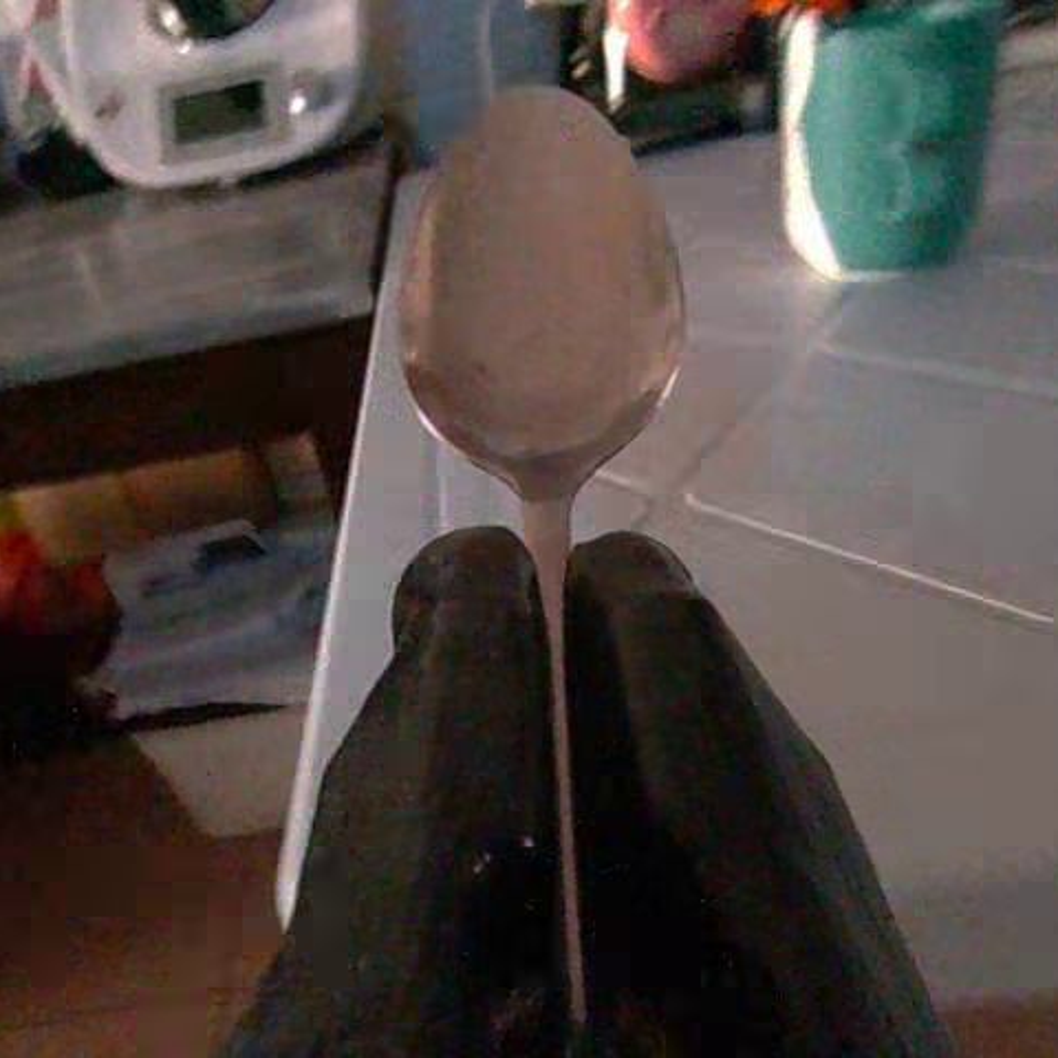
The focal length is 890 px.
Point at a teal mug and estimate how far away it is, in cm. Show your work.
Location: (880, 135)
Edge pixels: (783, 139), (986, 139)
Apparent size = 986 − 783 = 203 px
Real size ≈ 7.3 cm
Distance = focal length × real size / apparent size = 890 × 7.3 / 203 = 32.0 cm
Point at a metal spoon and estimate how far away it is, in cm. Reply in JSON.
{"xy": [543, 300], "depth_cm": 11.9}
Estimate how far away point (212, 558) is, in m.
1.109
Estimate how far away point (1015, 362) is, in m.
0.276
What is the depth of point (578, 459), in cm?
12.0
